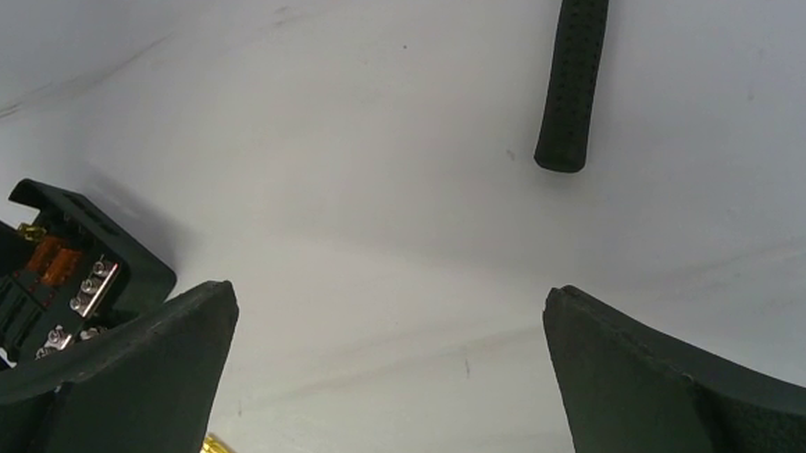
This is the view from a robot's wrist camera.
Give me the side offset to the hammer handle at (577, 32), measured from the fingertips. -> Right: 8.0 cm.
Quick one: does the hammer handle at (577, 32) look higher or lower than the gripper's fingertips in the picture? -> Higher.
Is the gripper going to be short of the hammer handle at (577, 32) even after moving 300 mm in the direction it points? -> No.
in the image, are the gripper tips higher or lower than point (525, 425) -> Higher.
